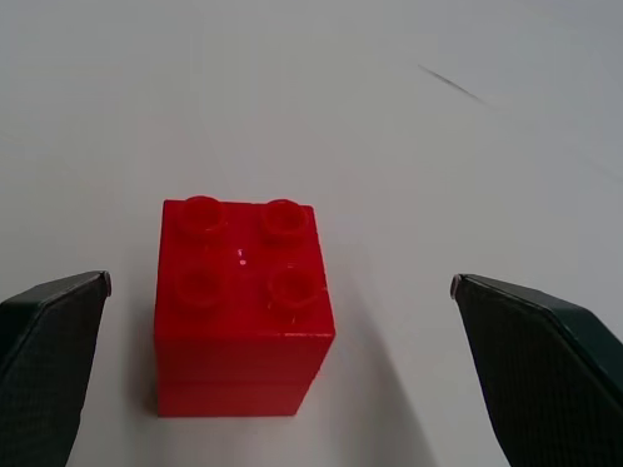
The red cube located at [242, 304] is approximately 3.2 centimeters in width.
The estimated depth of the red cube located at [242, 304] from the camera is 9.1 centimeters.
